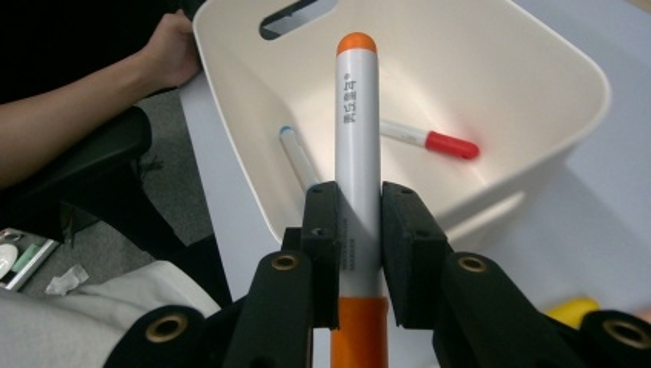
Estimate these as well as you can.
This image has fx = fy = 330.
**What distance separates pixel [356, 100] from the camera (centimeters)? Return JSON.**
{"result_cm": 11.8}

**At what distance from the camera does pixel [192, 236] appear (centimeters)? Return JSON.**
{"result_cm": 116.7}

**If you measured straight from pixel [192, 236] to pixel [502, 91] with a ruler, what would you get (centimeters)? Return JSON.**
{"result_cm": 112.8}

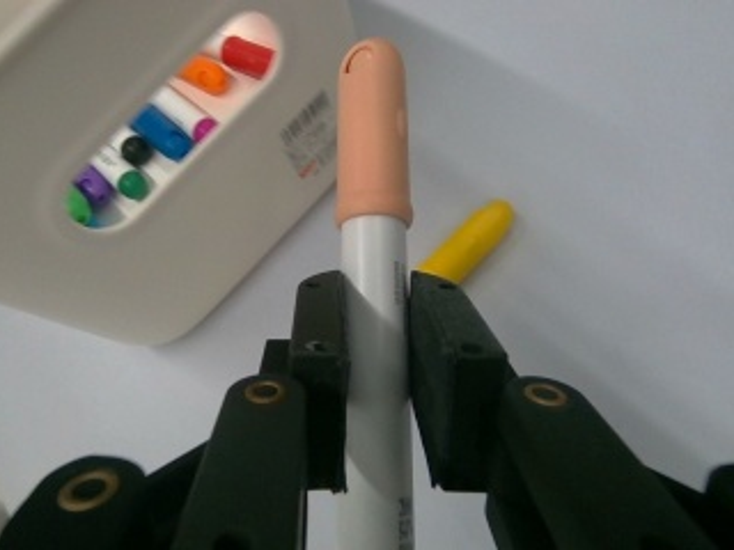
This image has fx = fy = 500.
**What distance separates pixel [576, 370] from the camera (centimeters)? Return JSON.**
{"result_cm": 19.4}

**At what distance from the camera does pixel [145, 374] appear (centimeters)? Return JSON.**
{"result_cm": 22.9}

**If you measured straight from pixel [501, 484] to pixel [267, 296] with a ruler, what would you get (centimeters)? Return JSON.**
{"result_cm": 17.4}

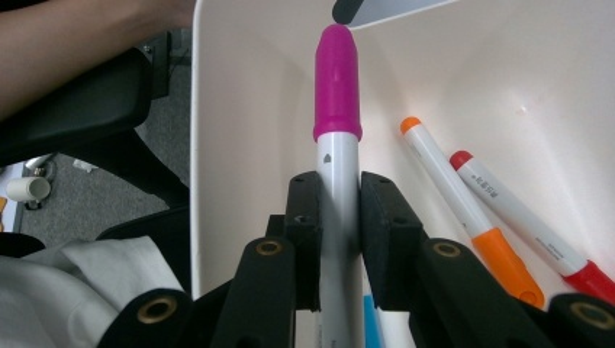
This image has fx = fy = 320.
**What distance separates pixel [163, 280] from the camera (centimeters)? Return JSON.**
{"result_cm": 33.1}

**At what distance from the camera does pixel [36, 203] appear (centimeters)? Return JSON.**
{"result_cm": 114.2}

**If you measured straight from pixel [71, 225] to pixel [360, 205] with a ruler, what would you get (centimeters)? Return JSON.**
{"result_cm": 131.3}

